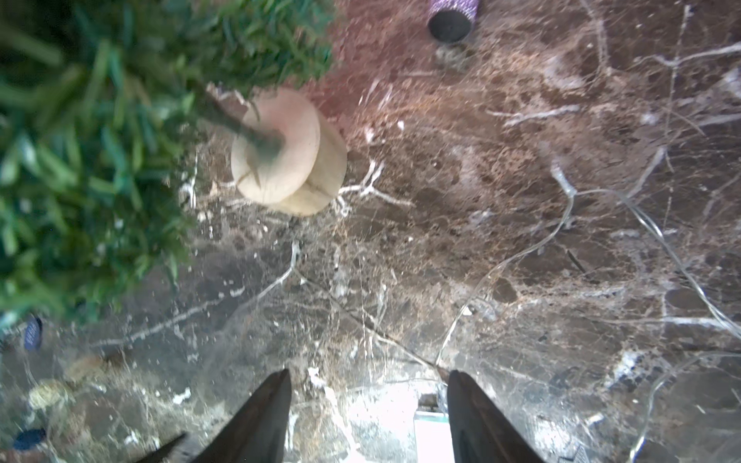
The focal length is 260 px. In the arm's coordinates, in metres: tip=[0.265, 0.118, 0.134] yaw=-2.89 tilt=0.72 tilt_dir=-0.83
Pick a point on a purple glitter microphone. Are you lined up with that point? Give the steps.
Purple glitter microphone: at (449, 26)
Spot straight below the gripper: (426, 330)
Gap right in the image ≈ 0.029 m
Gap up in the image ≈ 0.224 m
Image right, in the arm's axes = (cos(yaw), sin(yaw)) = (cos(-2.89), sin(-2.89)) = (-0.969, -0.249)
Image up, in the arm's axes = (-sin(yaw), cos(yaw)) = (0.249, -0.969)
Move = gap right × image right + gap up × image up = 0.029 × (-0.969, -0.249) + 0.224 × (0.249, -0.969) = (0.028, -0.224) m
Goal = tip + move = (0.265, 0.118) + (0.028, -0.224) = (0.293, -0.106) m
Distance to move = √(0.028² + (-0.224)²) = 0.226 m
Lined up (within 0.02 m)? 0.226 ≥ 0.02, so no
